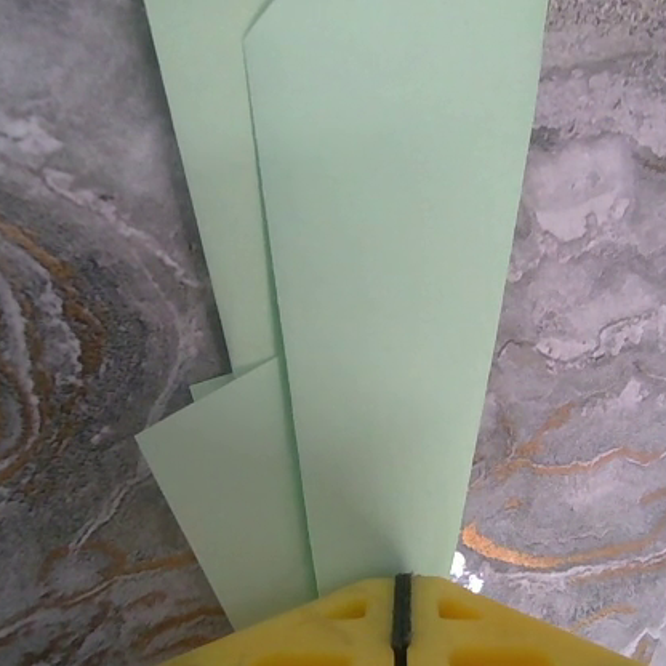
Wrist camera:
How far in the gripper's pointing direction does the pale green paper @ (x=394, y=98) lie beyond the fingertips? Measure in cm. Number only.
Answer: 2.3
